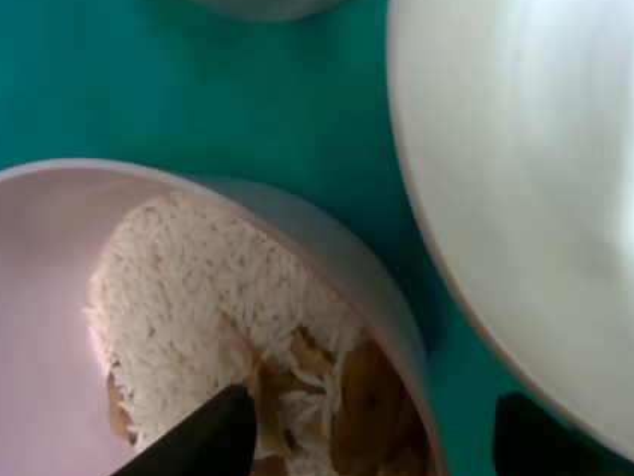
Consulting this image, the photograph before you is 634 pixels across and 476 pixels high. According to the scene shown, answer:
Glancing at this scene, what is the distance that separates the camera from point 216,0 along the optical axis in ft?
0.347

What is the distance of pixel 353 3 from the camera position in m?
0.105

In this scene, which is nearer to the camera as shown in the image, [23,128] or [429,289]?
[429,289]

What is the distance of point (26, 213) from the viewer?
0.107m

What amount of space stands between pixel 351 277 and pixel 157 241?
0.062 meters

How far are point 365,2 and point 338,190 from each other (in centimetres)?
4.2

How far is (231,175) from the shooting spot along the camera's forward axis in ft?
0.415

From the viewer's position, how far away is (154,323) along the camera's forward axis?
5.02 inches

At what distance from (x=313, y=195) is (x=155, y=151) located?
0.044 metres

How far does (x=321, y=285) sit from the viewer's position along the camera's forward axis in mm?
111

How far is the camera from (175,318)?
12.5cm

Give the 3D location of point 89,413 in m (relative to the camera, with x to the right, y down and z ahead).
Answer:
(-0.064, 0.050, 0.146)

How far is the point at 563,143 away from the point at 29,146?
0.456 feet

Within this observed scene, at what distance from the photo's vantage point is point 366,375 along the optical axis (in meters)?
0.099

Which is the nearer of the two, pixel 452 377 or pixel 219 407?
pixel 219 407

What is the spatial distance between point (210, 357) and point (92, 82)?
7.6cm

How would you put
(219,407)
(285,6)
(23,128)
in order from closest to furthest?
(219,407), (285,6), (23,128)

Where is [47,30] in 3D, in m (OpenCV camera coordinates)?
(-0.068, -0.053, 0.132)

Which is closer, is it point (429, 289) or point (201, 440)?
point (201, 440)

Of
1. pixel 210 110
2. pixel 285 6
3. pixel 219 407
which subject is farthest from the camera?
pixel 210 110

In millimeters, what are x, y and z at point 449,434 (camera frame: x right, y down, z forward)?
(35, 52, 126)

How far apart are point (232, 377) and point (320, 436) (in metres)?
0.024

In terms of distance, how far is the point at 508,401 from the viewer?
8.5cm
